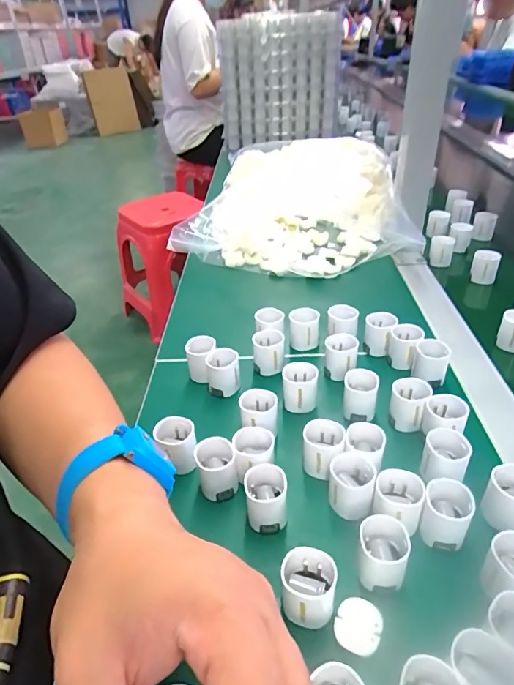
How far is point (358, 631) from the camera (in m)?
0.252
